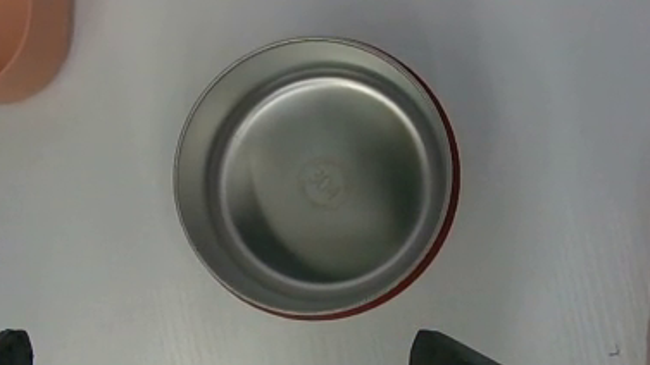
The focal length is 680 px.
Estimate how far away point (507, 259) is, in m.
0.296
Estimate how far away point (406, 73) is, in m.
0.252
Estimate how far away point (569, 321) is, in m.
0.290
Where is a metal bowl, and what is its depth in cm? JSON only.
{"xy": [316, 176], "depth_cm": 31.0}
